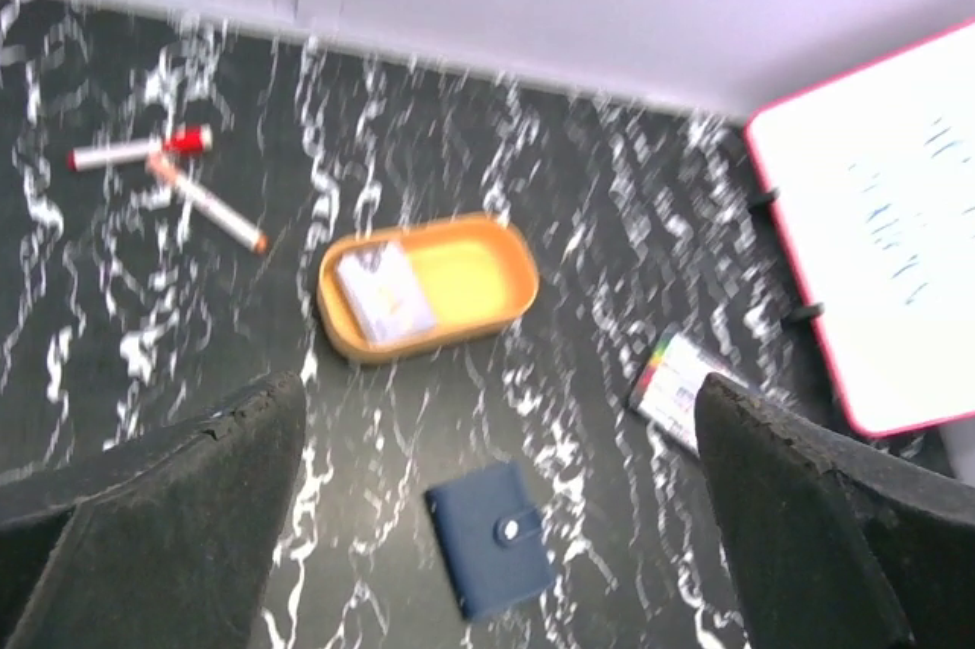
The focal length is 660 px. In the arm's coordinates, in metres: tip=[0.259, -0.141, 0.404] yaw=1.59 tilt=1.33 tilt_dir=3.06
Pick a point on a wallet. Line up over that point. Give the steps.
Wallet: pixel (482, 512)
Going straight down, the gripper lands at: (318, 535)
Offset right in the picture ≈ 0.121 m
Offset up in the picture ≈ 0.020 m
Picture right, in the arm's axes = (cos(yaw), sin(yaw)) = (cos(1.59), sin(1.59)) = (-0.019, 1.000)
Picture up, in the arm's axes = (-sin(yaw), cos(yaw)) = (-1.000, -0.019)
Move = offset right × picture right + offset up × picture up = 0.121 × (-0.019, 1.000) + 0.020 × (-1.000, -0.019) = (-0.022, 0.121) m
Goal = tip + move = (0.259, -0.141) + (-0.022, 0.121) = (0.237, -0.020) m
Length of the move = √((-0.022)² + 0.121²) = 0.123 m
Lined up already (within 0.02 m)? 0.123 ≥ 0.02, so no
